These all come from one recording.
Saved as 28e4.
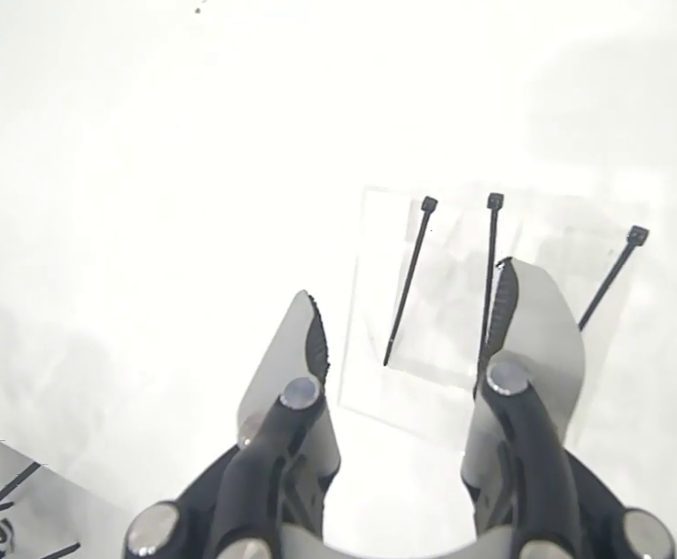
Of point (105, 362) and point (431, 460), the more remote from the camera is point (105, 362).
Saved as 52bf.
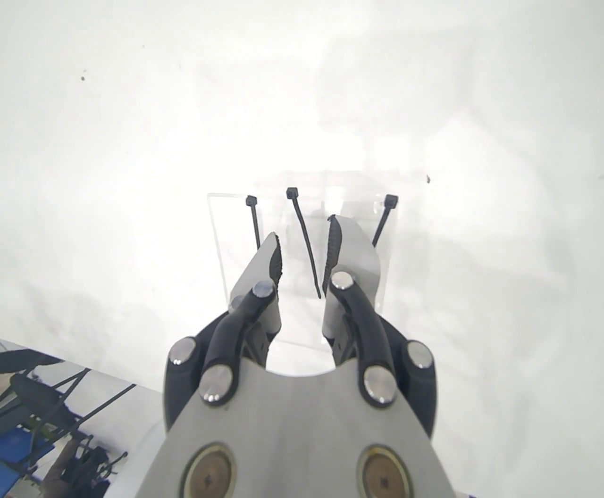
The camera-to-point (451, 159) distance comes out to 4.3 in.
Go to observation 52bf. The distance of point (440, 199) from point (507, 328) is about 3.9 in.
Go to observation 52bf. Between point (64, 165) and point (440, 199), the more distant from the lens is point (64, 165).
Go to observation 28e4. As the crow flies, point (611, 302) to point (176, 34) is 9.6 in.
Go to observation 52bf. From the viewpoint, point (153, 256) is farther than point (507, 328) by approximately 2.5 in.
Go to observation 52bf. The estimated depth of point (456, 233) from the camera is 4.9 in.
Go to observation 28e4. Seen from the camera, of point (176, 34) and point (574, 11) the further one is point (176, 34).
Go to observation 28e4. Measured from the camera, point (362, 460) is 8.8 in away.
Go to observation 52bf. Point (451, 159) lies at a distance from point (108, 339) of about 16.7 in.
